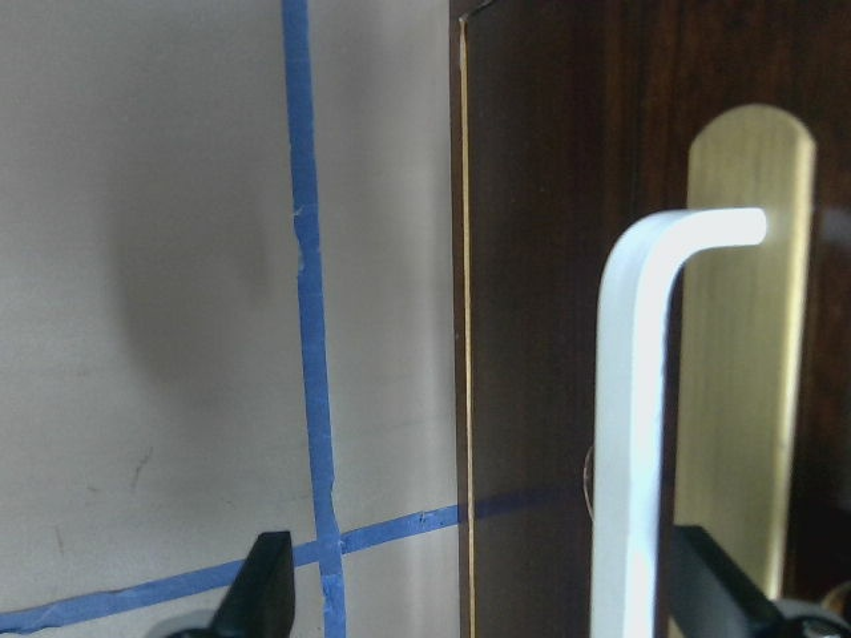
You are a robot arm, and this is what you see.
Tell me whether the white bar handle at (x=645, y=262) sits left of the fingers.
=> No
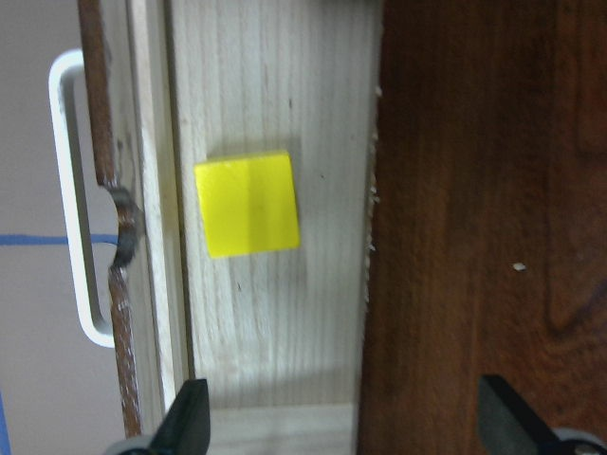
Tell me whether the white bar handle at (x=68, y=65) sits left of the fingers.
=> Yes
